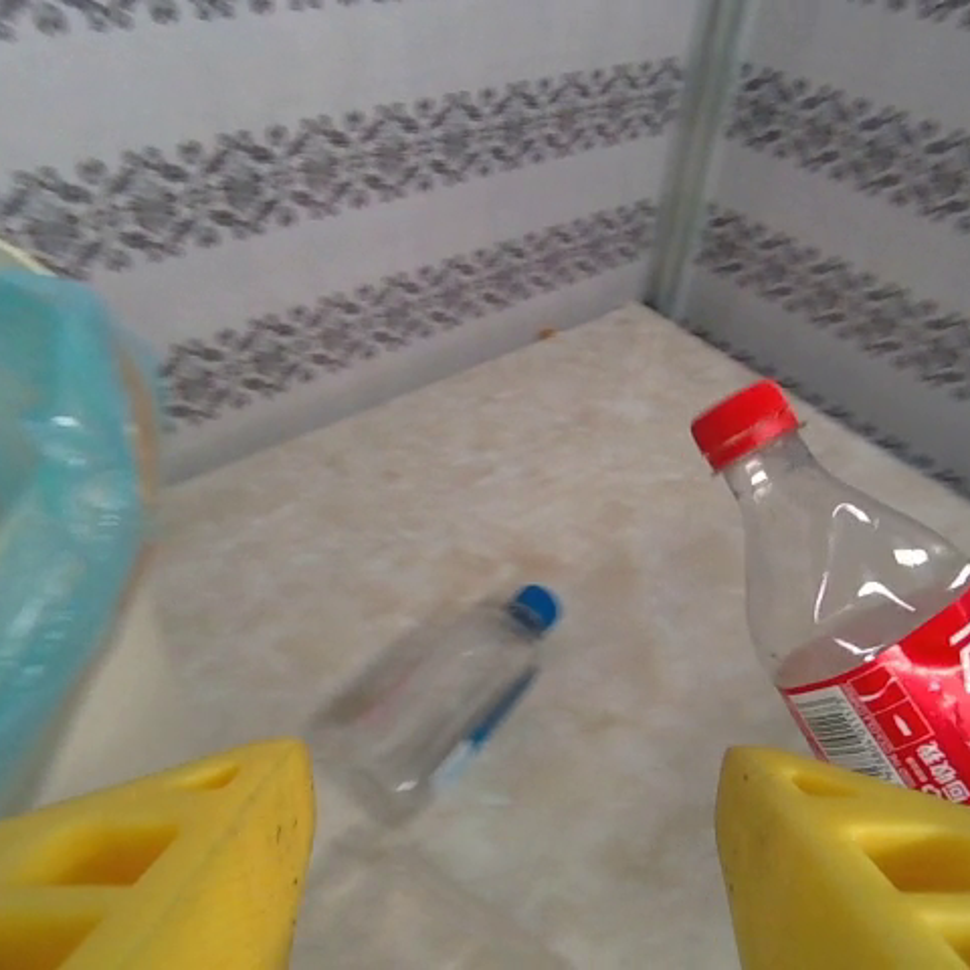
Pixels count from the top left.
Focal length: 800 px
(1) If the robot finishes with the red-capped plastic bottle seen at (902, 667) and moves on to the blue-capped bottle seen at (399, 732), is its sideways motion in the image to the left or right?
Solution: left
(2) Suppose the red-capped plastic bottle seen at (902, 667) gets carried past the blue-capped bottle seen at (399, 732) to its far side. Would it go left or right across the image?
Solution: left
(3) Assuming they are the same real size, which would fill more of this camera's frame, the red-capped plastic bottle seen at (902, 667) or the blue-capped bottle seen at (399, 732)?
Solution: the red-capped plastic bottle
